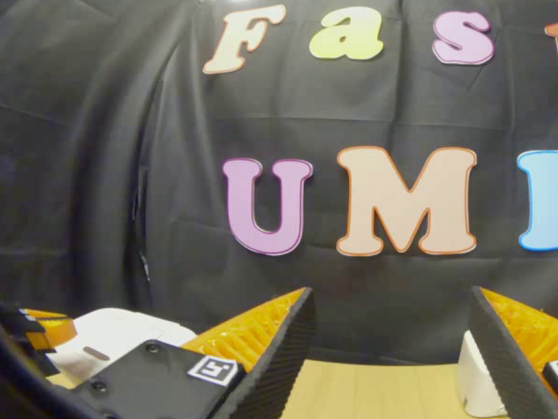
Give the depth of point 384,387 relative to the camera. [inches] The depth is 22.2 in.
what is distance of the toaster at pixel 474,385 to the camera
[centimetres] Its depth is about 36.4 cm.
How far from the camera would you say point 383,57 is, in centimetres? About 76.7 cm.
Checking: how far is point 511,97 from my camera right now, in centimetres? 61.7 cm, roughly.
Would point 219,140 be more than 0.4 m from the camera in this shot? Yes.
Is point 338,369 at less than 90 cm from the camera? Yes.
